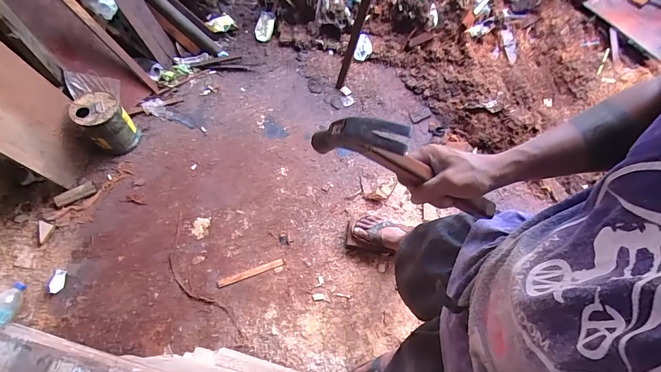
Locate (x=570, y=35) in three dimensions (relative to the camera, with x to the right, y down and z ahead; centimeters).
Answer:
(113.8, -71.5, 157.9)

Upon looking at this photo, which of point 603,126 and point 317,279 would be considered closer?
point 603,126

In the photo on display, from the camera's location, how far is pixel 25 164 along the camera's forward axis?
1188mm

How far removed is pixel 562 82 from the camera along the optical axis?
1.51 meters

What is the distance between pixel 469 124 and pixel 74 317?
175.6cm

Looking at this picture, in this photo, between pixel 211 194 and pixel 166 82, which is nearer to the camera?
pixel 211 194

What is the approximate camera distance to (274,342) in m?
1.17

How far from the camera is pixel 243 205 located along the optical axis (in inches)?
54.25

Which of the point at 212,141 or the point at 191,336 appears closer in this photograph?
the point at 191,336

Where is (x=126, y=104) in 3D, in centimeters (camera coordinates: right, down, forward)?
(-96.6, -38.5, 157.8)

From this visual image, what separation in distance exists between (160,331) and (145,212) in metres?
0.47

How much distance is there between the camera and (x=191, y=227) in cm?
132.7

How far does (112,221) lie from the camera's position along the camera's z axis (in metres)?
1.32

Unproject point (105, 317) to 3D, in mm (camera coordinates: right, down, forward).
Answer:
(-790, 461, 1170)

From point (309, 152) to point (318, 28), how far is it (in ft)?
2.55

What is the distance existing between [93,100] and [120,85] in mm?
272

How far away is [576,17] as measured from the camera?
161.2 cm

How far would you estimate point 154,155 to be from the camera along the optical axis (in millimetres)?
1464

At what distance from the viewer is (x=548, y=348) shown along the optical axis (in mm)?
261

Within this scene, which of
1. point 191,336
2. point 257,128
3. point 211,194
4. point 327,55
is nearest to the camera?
point 191,336

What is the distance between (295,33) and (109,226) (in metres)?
1.33

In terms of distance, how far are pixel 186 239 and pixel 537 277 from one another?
1260mm

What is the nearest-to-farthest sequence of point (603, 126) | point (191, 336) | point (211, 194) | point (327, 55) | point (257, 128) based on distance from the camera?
1. point (603, 126)
2. point (191, 336)
3. point (211, 194)
4. point (257, 128)
5. point (327, 55)
